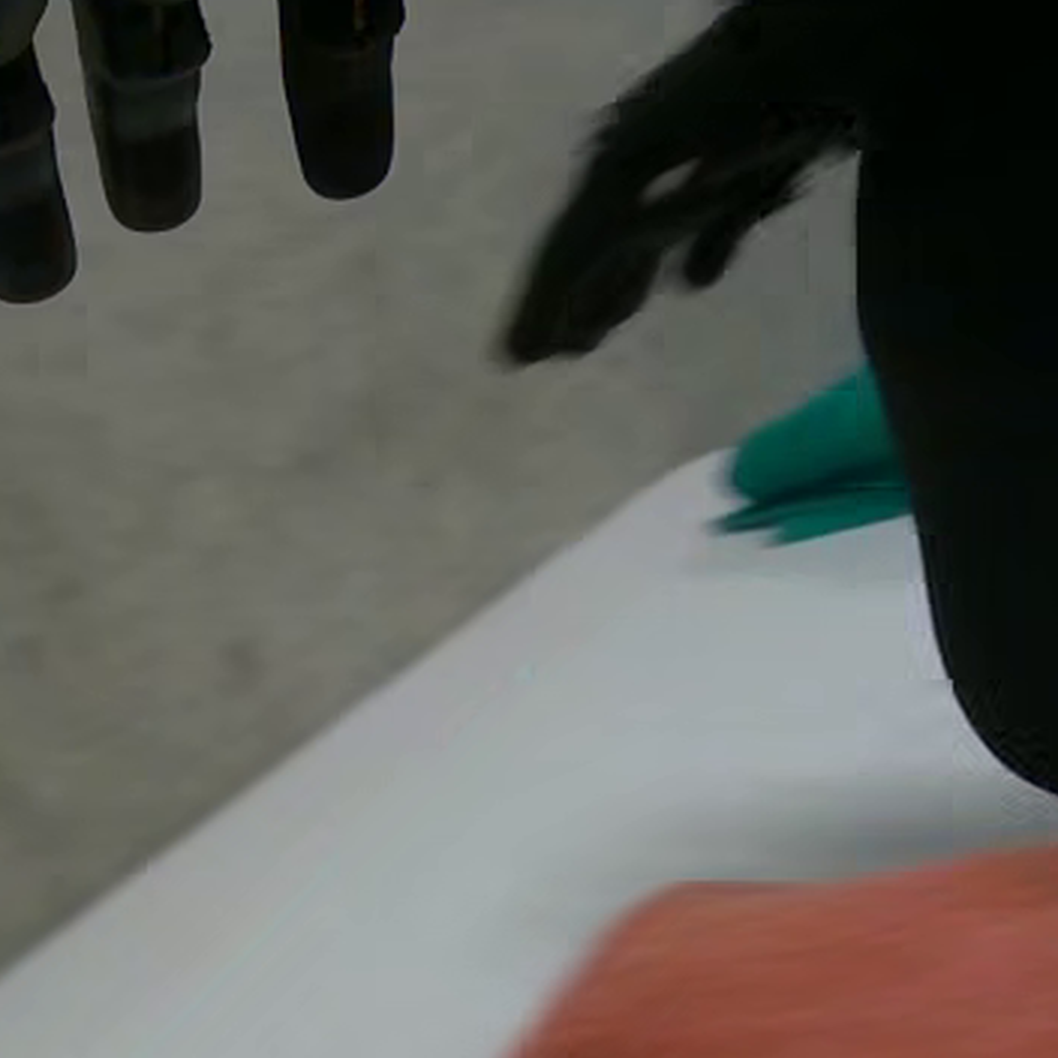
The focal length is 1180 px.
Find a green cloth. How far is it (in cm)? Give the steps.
Location: (819, 473)
Edge pixels: (785, 415), (822, 536)
Size in the image = sqrt((822 - 785)^2 + (536 - 415)^2) = 127 px
Physical size ≈ 7.1 cm
Distance from the camera = focal length * physical size / size in the image = 1180 * 7.1 / 127 = 66.0 cm
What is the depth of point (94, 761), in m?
0.713
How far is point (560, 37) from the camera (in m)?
0.937
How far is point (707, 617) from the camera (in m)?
0.615
